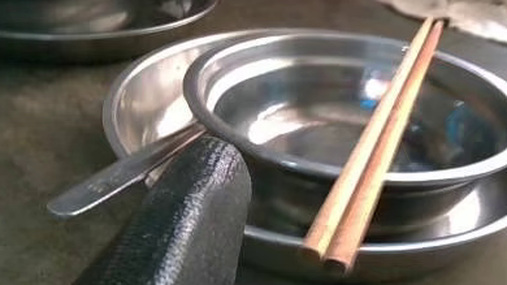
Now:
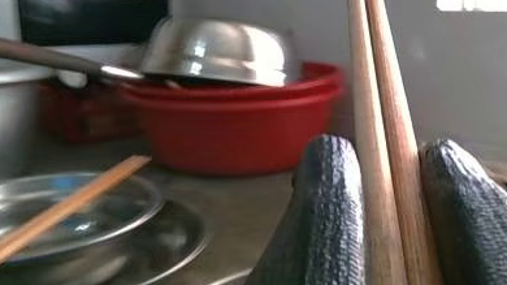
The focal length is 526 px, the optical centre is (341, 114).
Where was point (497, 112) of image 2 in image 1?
out of view
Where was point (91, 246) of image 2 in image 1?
out of view
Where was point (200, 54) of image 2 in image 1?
out of view
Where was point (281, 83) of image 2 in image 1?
out of view
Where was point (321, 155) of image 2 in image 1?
on the gripper
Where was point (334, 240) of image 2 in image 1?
on the gripper
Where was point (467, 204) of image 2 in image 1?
on the gripper
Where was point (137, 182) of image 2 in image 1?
out of view
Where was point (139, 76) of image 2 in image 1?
out of view
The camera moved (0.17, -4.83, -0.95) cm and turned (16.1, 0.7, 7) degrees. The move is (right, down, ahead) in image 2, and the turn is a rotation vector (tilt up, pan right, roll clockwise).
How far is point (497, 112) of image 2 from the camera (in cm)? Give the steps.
Match in image 1: out of view, so can't triangulate
Depth ≈ 61.5 cm
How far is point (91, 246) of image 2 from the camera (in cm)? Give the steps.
Match in image 1: out of view, so can't triangulate
Depth ≈ 31.0 cm
